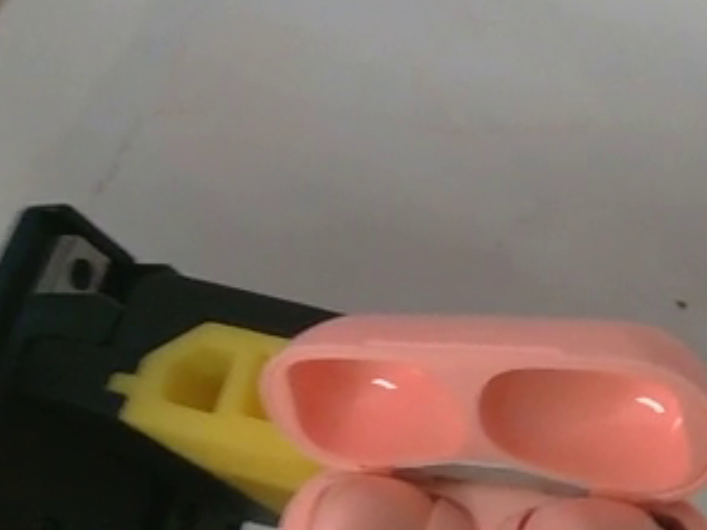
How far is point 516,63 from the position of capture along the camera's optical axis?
0.361 meters

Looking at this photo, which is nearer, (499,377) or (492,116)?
(499,377)

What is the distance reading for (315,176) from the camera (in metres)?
0.397

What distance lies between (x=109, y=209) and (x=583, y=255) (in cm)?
25.1

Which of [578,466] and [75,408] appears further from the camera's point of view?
[75,408]

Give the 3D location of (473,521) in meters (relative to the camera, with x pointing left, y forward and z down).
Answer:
(-0.015, 0.117, 0.033)

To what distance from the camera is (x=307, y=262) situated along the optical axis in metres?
0.379

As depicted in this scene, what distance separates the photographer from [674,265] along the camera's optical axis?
11.43 inches

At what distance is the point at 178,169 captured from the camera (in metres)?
0.450

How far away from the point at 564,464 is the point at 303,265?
27.3 centimetres

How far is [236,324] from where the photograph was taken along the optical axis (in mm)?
151

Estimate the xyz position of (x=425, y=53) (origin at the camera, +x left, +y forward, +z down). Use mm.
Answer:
(-30, 391, -85)

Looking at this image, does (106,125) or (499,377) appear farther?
(106,125)

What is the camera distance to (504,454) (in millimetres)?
114

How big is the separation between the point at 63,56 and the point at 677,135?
1.207 ft

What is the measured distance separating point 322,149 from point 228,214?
0.168 ft

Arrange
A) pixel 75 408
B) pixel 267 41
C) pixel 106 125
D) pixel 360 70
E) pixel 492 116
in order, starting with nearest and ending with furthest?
pixel 75 408
pixel 492 116
pixel 360 70
pixel 267 41
pixel 106 125

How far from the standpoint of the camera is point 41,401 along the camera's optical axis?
0.156 metres

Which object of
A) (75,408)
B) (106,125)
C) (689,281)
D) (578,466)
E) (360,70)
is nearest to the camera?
(578,466)

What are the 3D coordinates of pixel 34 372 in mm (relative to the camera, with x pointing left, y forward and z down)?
(52, 157, 18)

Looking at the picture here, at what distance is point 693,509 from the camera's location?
4.21 inches

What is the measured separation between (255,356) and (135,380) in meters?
0.020
